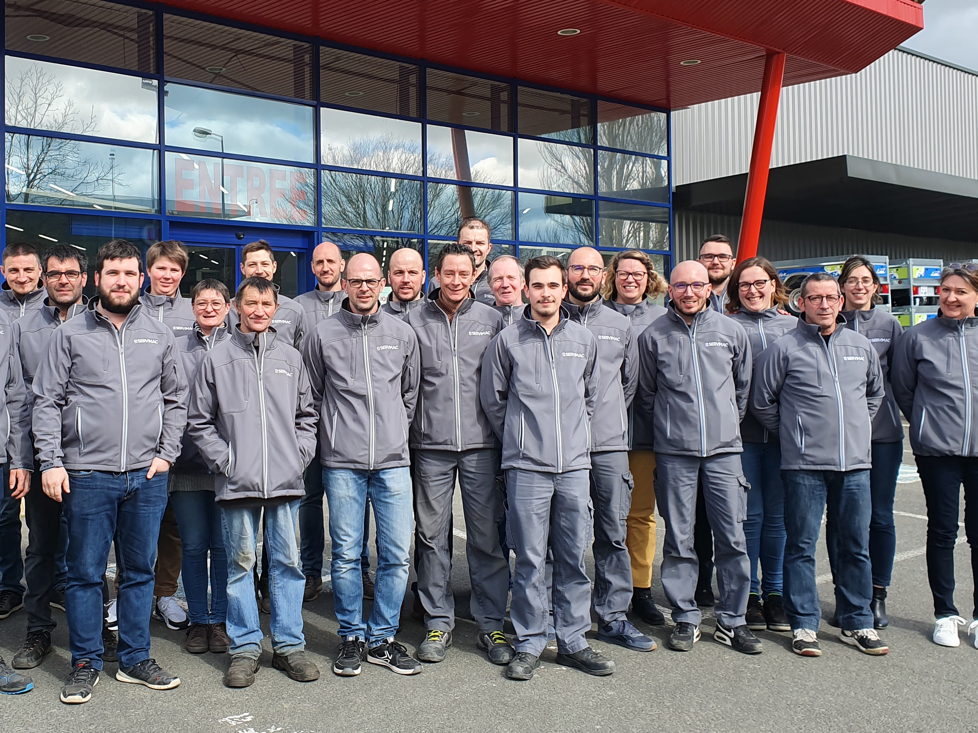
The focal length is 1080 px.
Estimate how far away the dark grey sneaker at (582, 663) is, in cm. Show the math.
Opposite edges: (557, 652), (614, 670)
True size across the view ~ 25.6 cm
Apparent size = sqrt((614 - 557)**2 + (670 - 652)**2) = 60 px
Distance = focal length * true size / apparent size = 1080 * 25.6 / 60 = 460.8 cm
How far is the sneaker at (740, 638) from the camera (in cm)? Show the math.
Opposite edges: (714, 630), (762, 647)
True size across the view ~ 22.8 cm
Apparent size = sqrt((762 - 714)**2 + (647 - 630)**2) = 51 px
Distance = focal length * true size / apparent size = 1080 * 22.8 / 51 = 482.8 cm
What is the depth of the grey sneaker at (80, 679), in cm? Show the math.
Opposite edges: (90, 661), (71, 704)
True size across the view ~ 18.9 cm
Apparent size = sqrt((90 - 71)**2 + (704 - 661)**2) = 47 px
Distance = focal length * true size / apparent size = 1080 * 18.9 / 47 = 434.3 cm
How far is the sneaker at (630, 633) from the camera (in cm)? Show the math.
Opposite edges: (598, 626), (656, 644)
True size across the view ~ 27.0 cm
Apparent size = sqrt((656 - 598)**2 + (644 - 626)**2) = 61 px
Distance = focal length * true size / apparent size = 1080 * 27.0 / 61 = 478.0 cm
